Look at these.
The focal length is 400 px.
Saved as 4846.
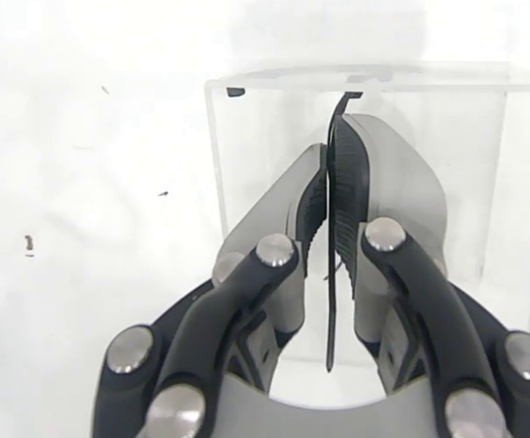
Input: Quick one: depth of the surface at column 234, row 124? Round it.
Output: 15 cm
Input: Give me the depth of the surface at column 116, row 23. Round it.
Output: 14 cm
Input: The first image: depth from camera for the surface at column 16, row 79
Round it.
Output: 16 cm
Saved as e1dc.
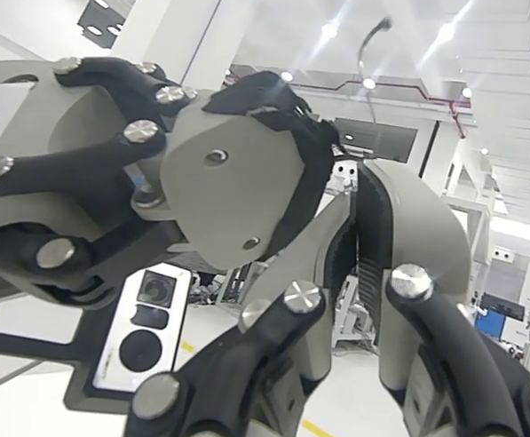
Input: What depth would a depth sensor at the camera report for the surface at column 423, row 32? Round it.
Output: 384 cm
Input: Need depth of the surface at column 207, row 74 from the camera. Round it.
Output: 256 cm
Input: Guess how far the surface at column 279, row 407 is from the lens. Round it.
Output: 8 cm
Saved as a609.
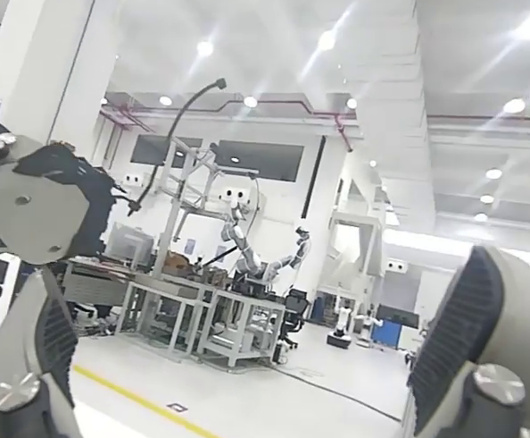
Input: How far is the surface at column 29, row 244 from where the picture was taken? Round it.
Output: 22 cm
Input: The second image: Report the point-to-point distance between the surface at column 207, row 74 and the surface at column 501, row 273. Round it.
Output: 515 cm
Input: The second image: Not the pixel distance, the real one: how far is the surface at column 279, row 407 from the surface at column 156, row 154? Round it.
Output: 9 cm
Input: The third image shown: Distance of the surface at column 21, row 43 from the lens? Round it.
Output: 264 cm
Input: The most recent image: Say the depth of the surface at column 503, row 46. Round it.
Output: 501 cm
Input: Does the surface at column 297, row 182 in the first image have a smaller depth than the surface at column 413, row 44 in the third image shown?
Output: yes
